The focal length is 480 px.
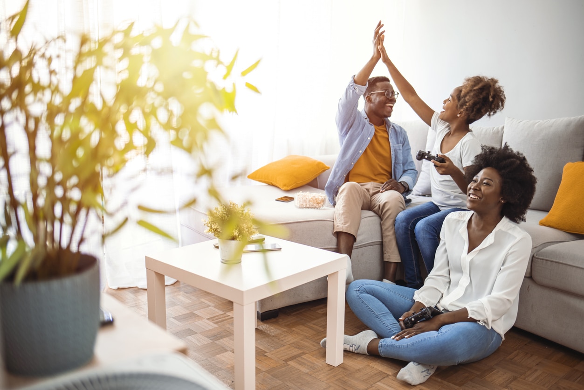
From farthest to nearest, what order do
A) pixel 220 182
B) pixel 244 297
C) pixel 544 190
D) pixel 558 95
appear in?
1. pixel 558 95
2. pixel 544 190
3. pixel 244 297
4. pixel 220 182

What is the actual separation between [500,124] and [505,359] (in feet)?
6.48

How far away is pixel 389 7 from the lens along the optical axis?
401cm

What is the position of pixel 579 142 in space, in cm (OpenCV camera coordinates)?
(145, -27, 241)

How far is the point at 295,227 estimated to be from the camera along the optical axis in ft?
7.23

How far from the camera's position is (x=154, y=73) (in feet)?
1.47

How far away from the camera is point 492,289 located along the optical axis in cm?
175

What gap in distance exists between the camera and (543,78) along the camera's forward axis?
307 centimetres

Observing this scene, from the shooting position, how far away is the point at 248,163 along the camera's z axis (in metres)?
3.22

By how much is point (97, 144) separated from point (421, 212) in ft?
6.94

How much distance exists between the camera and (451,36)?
3.60m

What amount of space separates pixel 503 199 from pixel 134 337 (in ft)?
5.21

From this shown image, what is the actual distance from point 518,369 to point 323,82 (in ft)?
8.50

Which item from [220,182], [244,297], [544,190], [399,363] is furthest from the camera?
[544,190]

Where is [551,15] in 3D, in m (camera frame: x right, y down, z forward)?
(1.63, -1.13, 2.99)

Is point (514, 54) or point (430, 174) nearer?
point (430, 174)

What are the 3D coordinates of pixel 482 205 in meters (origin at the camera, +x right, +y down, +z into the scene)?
(0.74, 0.04, 1.85)

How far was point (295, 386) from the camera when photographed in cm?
161

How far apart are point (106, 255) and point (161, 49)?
2.42 m

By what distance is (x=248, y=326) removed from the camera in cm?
143

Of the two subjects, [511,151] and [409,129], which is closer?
[511,151]

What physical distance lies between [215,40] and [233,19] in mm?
227

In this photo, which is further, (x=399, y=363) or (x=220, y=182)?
(x=399, y=363)
